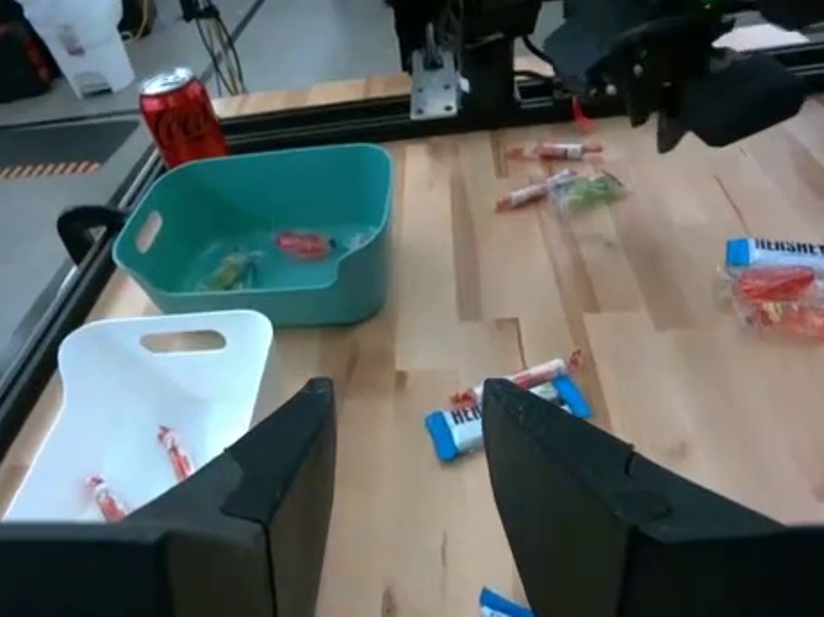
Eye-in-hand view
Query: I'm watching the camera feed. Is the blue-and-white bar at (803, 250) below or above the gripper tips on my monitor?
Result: above
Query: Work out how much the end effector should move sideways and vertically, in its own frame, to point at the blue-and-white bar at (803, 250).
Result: right 30.0 cm, then down 4.8 cm
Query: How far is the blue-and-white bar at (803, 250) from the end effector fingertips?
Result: roughly 42.1 cm
